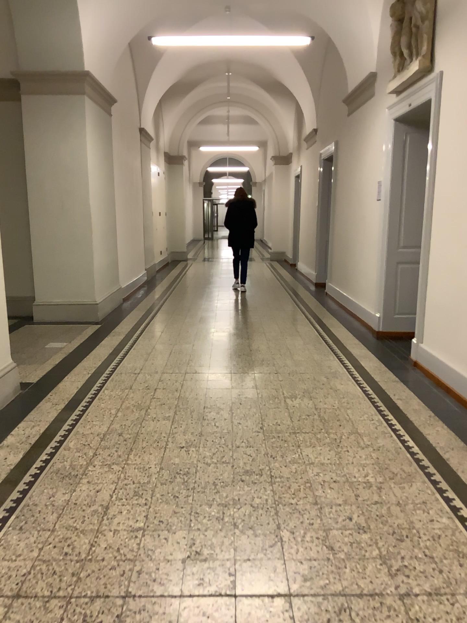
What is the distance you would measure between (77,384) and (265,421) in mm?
1604

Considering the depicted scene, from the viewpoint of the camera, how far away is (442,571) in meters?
1.99

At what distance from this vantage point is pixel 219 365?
4.59 m

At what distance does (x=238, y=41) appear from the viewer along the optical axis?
4.77 meters

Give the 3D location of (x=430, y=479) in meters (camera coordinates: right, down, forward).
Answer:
(1.03, 0.91, 2.68)

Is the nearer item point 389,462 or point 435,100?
point 389,462

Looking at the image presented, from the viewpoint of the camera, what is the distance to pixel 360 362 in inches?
185

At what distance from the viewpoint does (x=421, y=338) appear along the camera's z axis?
4.70 m

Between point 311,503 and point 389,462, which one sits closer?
point 311,503

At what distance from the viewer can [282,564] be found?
2.03 meters

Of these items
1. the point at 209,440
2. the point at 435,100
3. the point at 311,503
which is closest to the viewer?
the point at 311,503

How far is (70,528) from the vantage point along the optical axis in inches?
89.3

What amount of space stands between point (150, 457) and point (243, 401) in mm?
1014

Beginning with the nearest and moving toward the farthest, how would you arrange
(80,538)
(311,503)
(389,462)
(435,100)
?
1. (80,538)
2. (311,503)
3. (389,462)
4. (435,100)

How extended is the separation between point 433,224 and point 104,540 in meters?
3.60

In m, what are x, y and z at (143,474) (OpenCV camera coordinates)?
(-0.47, 0.90, 2.73)

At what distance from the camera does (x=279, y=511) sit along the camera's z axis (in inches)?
94.2

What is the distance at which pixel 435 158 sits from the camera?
430 centimetres

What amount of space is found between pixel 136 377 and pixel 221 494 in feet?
6.22

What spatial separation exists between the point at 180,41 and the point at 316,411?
361 cm

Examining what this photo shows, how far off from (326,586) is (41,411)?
237 centimetres

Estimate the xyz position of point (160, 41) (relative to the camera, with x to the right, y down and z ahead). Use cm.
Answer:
(-68, -249, 488)

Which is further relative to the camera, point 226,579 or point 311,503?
point 311,503
